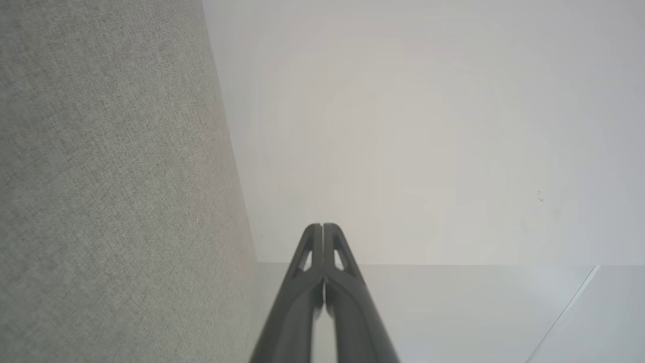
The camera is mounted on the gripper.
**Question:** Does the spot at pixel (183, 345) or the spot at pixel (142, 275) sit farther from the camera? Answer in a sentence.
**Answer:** From the camera's viewpoint, the farther of the spot at pixel (183, 345) and the spot at pixel (142, 275) is the spot at pixel (183, 345).

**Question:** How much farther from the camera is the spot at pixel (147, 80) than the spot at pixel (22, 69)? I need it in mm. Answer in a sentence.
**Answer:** The range offset of the spot at pixel (147, 80) beyond the spot at pixel (22, 69) is 87 millimeters.

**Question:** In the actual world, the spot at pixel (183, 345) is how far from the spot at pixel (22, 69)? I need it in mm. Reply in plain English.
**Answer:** Straight-line distance, the spot at pixel (183, 345) to the spot at pixel (22, 69): 236 millimeters.

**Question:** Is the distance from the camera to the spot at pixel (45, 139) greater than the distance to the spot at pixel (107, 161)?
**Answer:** no

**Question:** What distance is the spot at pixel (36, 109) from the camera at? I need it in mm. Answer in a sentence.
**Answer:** The z-distance from the camera to the spot at pixel (36, 109) is 130 millimeters.

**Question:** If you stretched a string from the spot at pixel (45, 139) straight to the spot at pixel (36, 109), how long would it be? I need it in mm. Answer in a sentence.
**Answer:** The direct distance between the spot at pixel (45, 139) and the spot at pixel (36, 109) works out to 14 millimeters.

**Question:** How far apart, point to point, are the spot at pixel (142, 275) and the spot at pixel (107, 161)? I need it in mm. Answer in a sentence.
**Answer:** As the crow flies, the spot at pixel (142, 275) to the spot at pixel (107, 161) is 83 millimeters.

